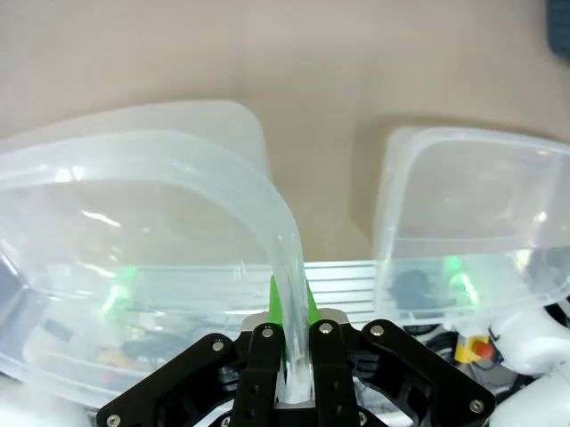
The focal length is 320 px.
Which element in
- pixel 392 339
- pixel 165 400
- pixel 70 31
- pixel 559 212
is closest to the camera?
pixel 165 400

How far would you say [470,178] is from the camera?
1.161 feet

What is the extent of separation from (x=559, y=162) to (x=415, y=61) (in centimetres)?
27.3

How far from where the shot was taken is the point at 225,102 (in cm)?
31.3

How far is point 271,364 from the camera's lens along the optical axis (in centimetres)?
9.1

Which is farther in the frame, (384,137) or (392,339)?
(384,137)

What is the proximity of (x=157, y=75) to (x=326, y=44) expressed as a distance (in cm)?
17.6

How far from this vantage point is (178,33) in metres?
0.277

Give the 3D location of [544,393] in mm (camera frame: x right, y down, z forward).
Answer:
(386, 264, 324)

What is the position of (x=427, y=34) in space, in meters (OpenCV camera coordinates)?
(0.144, -0.194, 0.278)

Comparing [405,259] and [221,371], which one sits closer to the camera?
[221,371]

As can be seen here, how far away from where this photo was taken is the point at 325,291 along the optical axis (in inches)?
16.57

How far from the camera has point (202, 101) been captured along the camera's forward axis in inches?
12.25

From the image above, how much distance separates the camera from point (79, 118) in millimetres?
303

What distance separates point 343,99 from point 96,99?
0.268 m

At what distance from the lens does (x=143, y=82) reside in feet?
0.969

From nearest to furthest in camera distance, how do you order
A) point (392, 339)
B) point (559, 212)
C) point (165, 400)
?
point (165, 400) → point (392, 339) → point (559, 212)

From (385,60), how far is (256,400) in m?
0.321

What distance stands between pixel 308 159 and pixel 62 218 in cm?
32.7

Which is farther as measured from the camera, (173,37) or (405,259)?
(405,259)

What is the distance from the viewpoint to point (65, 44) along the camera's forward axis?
26.3 centimetres

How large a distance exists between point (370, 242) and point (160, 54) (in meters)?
0.324

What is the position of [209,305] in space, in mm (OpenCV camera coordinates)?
(-101, 110, 393)
